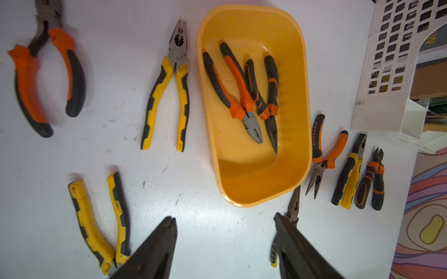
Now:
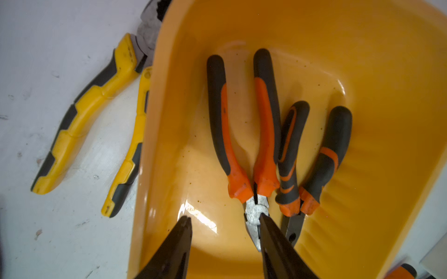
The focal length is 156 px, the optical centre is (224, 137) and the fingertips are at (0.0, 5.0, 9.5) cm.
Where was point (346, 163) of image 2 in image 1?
[280, 81]
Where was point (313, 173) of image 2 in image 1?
[269, 94]
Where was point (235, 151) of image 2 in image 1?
[229, 94]
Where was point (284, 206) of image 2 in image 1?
[262, 114]
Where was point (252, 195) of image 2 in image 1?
[245, 113]
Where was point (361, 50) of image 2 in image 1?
[262, 28]
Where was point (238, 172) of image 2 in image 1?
[234, 103]
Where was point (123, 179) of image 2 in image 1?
[183, 126]
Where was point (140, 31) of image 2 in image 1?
[170, 53]
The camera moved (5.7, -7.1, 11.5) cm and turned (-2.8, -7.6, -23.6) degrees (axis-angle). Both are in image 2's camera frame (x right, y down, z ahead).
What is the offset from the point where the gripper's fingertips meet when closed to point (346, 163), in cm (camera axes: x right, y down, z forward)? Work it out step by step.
Match in image 1: (280, 81)
Lens distortion: small, but non-square pixels can throw off triangulation
Depth by eye ≈ 13.9 cm
Right of the camera = (x - centre x) · depth / focal length = (346 - 224) · 13.9 / 156 = 10.9 cm
Down from the camera = (y - centre y) · depth / focal length = (163 - 137) · 13.9 / 156 = 2.3 cm
From the fingertips = (right, down, depth) - fingertips = (10.9, 2.3, 13.9) - (0.0, 5.0, 9.5) = (10.9, -2.7, 4.4) cm
Between the fingers? no
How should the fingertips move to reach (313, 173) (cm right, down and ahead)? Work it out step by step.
Match in image 1: (269, 94)
Lens distortion: small, but non-square pixels can throw off triangulation
Depth by eye ≈ 14.4 cm
Right of the camera ≈ 8.2 cm
Down from the camera ≈ 3.1 cm
From the fingertips = (right, down, depth) - fingertips = (8.2, 3.1, 14.4) - (0.0, 5.0, 9.5) = (8.2, -1.9, 4.9) cm
Between the fingers? no
